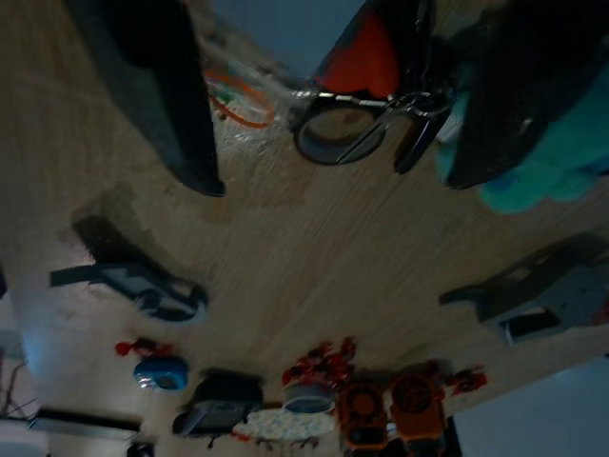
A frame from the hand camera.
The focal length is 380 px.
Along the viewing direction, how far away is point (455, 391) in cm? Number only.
60
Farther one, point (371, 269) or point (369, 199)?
point (371, 269)
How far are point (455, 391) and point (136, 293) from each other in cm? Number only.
51
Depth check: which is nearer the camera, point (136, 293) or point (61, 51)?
point (61, 51)
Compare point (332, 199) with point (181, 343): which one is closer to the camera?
point (332, 199)
